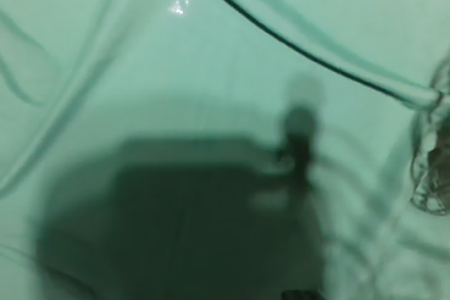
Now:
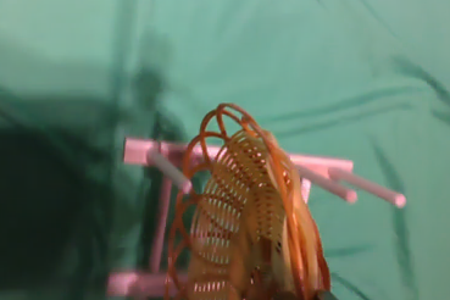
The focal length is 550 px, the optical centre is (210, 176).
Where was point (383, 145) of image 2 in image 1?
out of view
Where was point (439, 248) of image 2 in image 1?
out of view
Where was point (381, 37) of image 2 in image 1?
out of view
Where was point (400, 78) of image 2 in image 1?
out of view
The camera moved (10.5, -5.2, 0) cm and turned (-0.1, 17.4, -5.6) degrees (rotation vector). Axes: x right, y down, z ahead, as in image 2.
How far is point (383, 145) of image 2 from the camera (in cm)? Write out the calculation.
Match in image 1: out of view, so can't triangulate
Depth by eye ≈ 53.3 cm
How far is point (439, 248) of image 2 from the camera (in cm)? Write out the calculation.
Match in image 1: out of view, so can't triangulate
Depth by eye ≈ 59.5 cm
